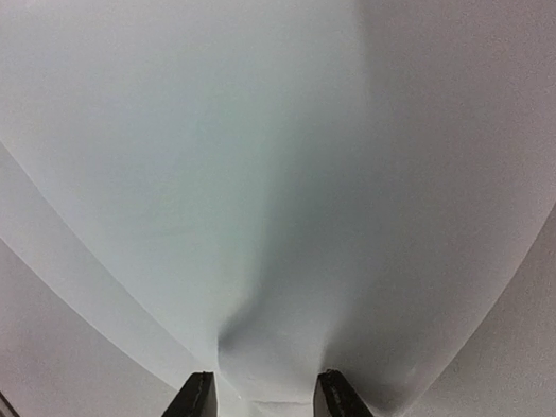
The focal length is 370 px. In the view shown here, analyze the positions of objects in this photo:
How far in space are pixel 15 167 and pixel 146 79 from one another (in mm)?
141

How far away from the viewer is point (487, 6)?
0.226ft

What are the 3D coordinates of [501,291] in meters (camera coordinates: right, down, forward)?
(0.053, 0.020, 0.074)

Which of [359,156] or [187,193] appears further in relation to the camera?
[187,193]

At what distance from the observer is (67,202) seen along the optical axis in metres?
0.15

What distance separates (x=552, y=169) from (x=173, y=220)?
0.362 ft

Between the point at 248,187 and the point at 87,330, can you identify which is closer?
the point at 248,187

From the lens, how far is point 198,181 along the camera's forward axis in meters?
0.11

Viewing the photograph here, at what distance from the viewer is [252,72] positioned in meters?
0.10

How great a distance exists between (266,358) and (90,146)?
10.9 cm

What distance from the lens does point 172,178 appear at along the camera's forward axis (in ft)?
0.38

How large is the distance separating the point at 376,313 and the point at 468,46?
0.07 metres

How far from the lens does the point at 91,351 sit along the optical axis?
0.532 feet

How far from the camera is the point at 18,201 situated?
0.19 metres

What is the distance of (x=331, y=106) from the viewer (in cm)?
8.8

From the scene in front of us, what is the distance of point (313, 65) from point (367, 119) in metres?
0.02

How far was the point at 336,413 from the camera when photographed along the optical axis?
74 mm

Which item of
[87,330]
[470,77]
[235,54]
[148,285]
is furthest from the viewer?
[87,330]

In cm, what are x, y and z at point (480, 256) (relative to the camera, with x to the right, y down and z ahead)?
(4.7, 1.1, 7.6)

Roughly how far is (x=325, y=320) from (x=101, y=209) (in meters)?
0.10

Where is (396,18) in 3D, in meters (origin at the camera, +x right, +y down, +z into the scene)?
(0.030, -0.047, 0.079)

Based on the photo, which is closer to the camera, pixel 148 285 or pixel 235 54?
pixel 235 54

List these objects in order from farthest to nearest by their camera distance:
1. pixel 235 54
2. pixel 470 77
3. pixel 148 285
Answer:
pixel 148 285
pixel 235 54
pixel 470 77
